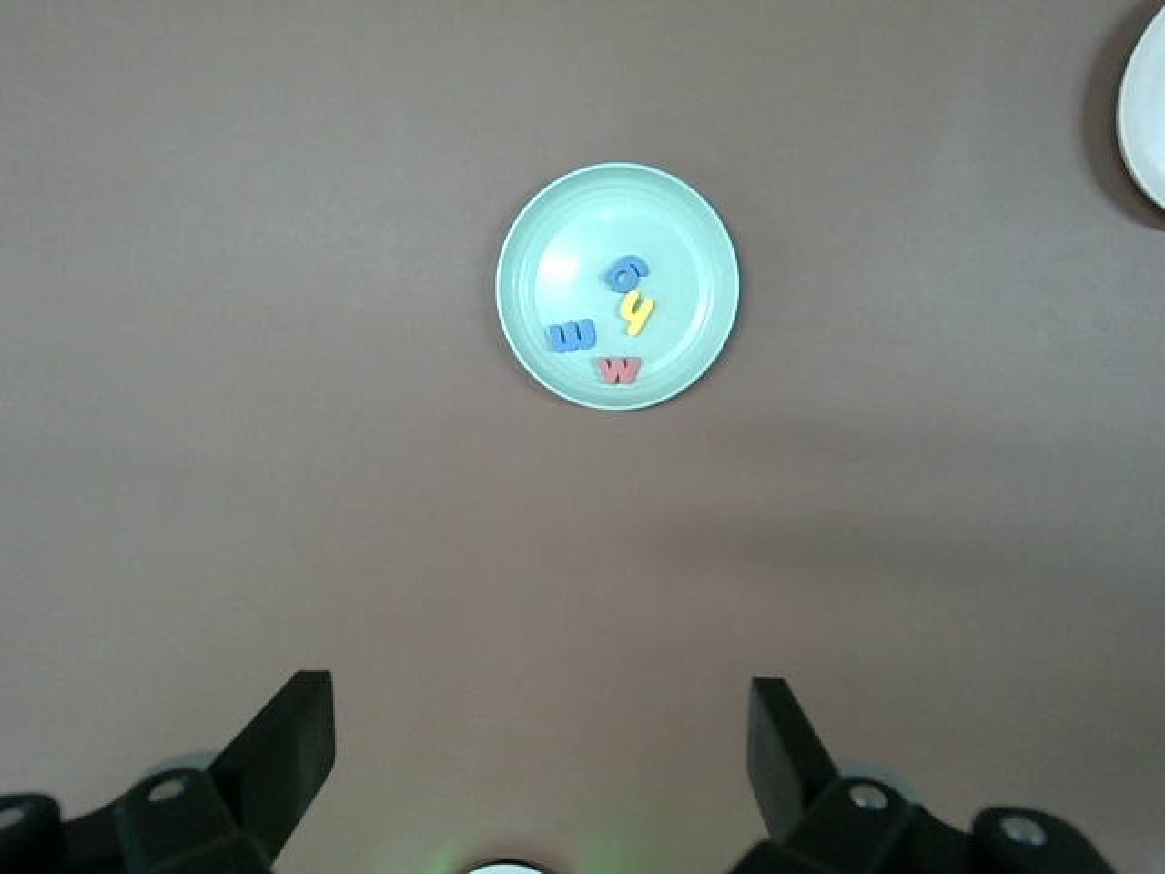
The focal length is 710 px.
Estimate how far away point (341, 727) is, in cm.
68.5
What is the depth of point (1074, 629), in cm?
64.8
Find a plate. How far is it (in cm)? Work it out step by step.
Pixel: (616, 264)
Edge pixels: (617, 164), (617, 408)
Apparent size = 408 − 164 = 244 px
Physical size ≈ 19.8 cm
Distance from the camera = focal length × physical size ÷ apparent size = 710 × 19.8 ÷ 244 = 57.6 cm
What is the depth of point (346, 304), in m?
0.612
